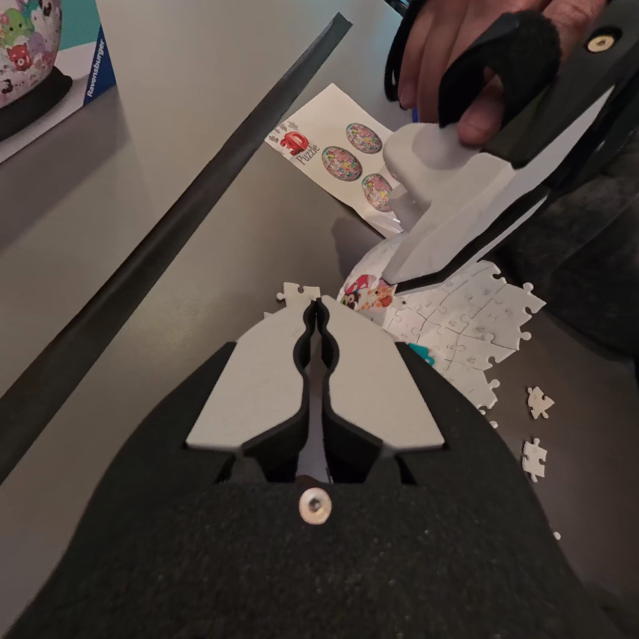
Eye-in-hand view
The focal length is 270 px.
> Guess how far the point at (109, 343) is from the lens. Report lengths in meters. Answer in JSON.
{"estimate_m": 0.159}
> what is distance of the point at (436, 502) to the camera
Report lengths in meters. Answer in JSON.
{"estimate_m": 0.049}
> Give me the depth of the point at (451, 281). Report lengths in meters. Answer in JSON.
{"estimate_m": 0.208}
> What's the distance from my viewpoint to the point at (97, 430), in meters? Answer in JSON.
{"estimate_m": 0.145}
